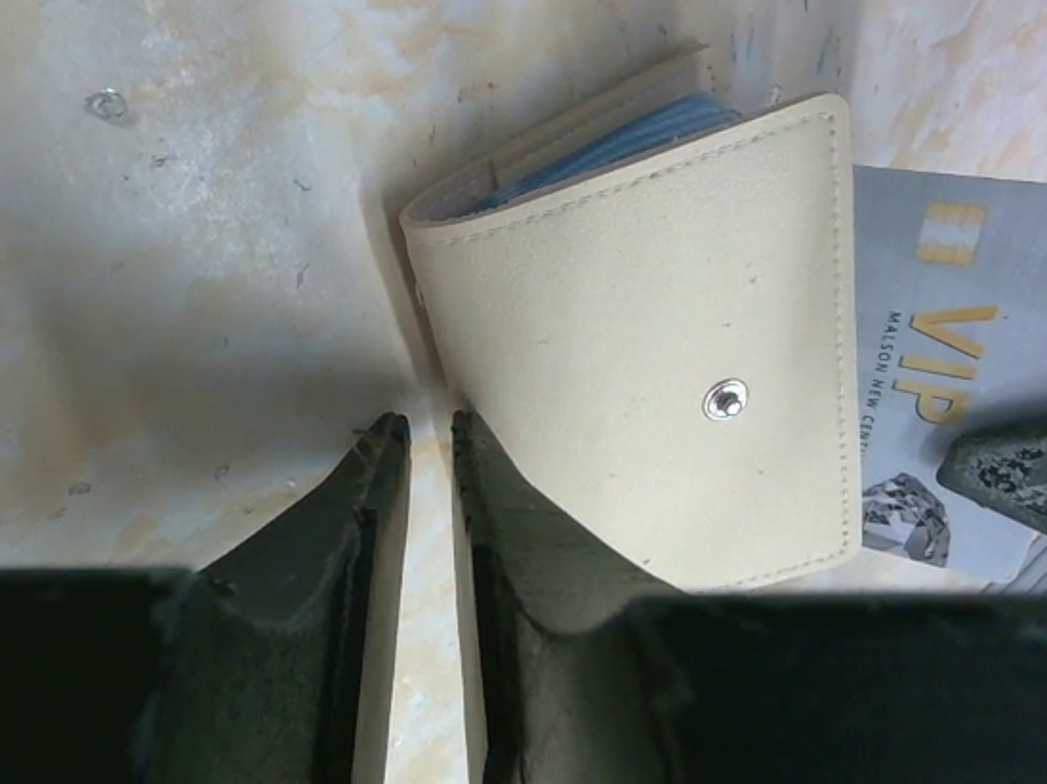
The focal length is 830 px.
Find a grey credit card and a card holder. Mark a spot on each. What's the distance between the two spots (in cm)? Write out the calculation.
Grey credit card: pixel (1000, 260), depth: about 14.0 cm
Card holder: pixel (636, 292), depth: about 13.7 cm
Difference across the image: about 6.4 cm
Depth difference = 14.0 - 13.7 = 0.3 cm
Straight-line distance = sqrt(difference across the image^2 + depth difference^2) = sqrt(6.4^2 + 0.3^2) = 6.4 cm
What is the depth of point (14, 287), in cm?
10.7
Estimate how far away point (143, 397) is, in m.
0.12
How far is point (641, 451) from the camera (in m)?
0.15
